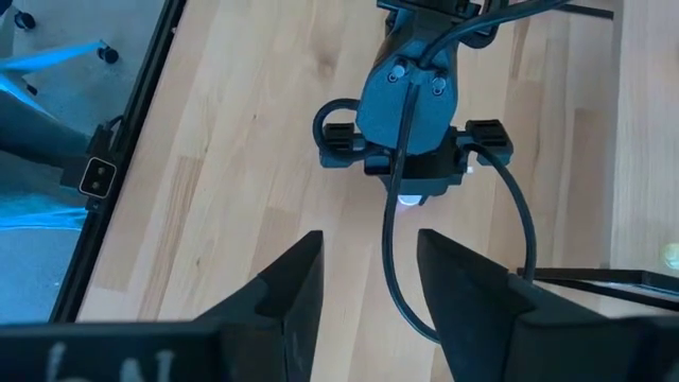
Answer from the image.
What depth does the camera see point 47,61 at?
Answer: Roughly 1354mm from the viewpoint.
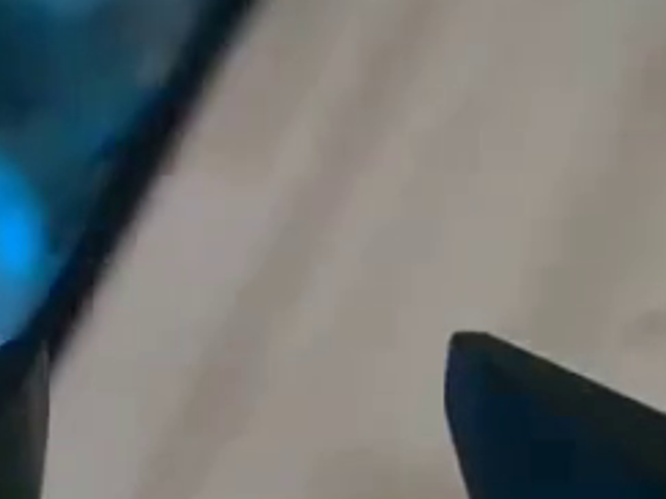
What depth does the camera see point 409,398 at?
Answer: Roughly 413mm from the viewpoint.
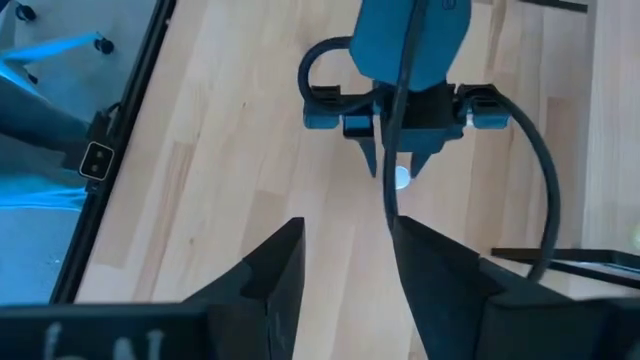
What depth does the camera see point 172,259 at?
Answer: Roughly 421mm from the viewpoint.
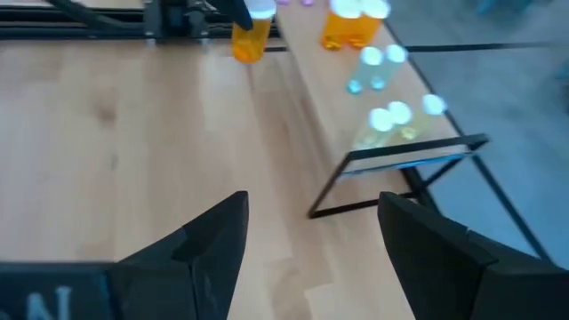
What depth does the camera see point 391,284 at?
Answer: Roughly 430mm from the viewpoint.
